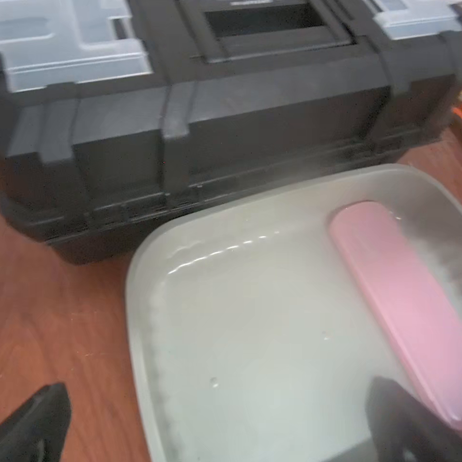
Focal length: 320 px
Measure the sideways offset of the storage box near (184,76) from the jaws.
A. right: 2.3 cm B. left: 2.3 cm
B
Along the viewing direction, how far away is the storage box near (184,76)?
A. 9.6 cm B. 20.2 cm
B
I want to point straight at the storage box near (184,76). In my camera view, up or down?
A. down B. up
B
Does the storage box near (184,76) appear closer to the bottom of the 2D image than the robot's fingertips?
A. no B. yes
A
